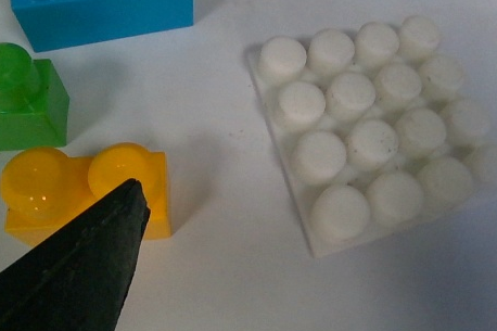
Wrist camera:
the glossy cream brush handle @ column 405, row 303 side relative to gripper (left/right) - Can't see any glossy cream brush handle.
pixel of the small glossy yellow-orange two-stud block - column 86, row 193
